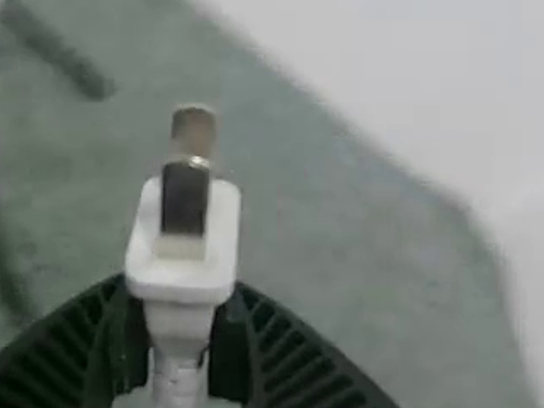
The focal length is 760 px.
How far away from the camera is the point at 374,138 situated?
56.8 cm

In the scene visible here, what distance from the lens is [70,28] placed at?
346 millimetres

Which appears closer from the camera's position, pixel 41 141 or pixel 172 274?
pixel 172 274

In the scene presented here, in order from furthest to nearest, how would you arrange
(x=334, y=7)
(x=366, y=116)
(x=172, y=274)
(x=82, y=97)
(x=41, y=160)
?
(x=366, y=116), (x=334, y=7), (x=82, y=97), (x=41, y=160), (x=172, y=274)

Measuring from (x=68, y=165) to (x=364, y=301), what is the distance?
0.638 ft

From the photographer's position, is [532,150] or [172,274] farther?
[532,150]

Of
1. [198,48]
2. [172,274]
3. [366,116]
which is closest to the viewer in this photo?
[172,274]

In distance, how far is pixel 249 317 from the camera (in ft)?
0.39

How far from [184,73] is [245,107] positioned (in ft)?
0.16

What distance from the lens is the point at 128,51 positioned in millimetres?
372

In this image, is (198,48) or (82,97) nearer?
(82,97)

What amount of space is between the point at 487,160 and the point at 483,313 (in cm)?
12.3

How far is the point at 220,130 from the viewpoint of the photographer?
40.1 cm

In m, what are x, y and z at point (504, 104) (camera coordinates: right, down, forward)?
(0.168, -0.072, 0.560)

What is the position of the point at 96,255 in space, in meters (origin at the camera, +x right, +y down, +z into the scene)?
(-0.066, 0.019, 0.286)

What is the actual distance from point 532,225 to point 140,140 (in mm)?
363

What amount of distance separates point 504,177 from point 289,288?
0.30 metres

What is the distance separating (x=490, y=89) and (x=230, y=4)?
0.660 ft

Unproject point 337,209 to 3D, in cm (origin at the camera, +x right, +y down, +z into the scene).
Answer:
(3.9, 0.3, 45.9)

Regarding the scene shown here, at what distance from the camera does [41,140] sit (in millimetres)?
294

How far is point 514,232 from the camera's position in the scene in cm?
60.3

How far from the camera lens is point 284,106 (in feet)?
1.57

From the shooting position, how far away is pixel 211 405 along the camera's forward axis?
11.59 inches
